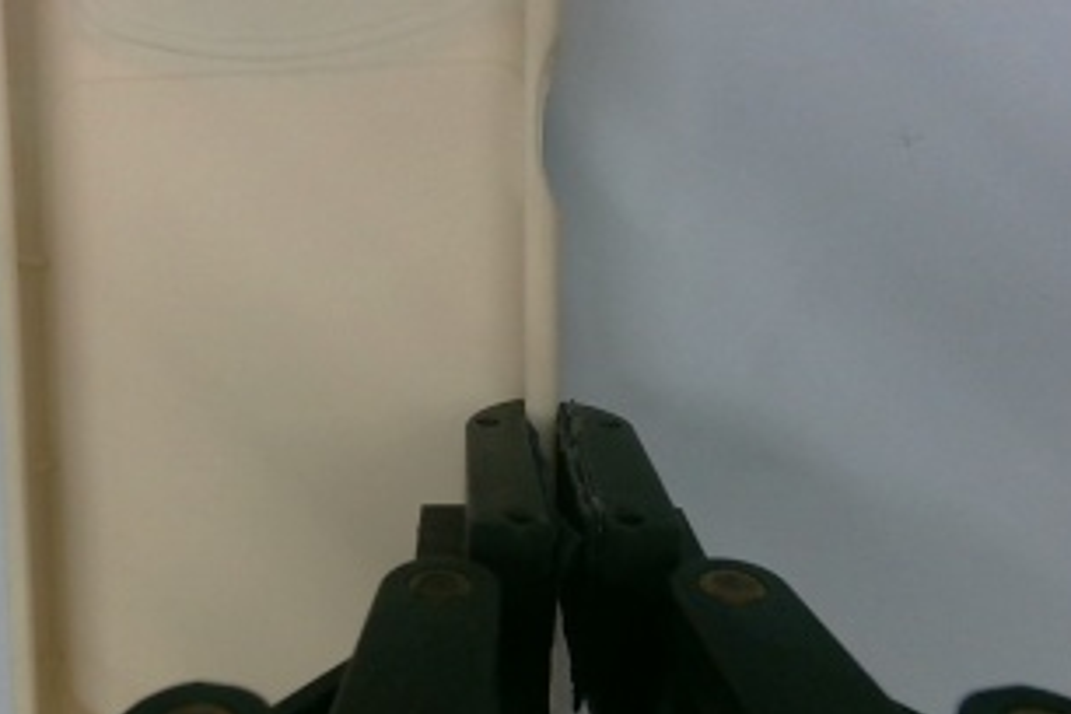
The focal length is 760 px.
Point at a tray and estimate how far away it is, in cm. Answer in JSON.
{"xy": [274, 239], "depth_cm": 9.6}
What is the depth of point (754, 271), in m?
0.118
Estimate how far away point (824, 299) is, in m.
0.117
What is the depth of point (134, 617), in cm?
10.2
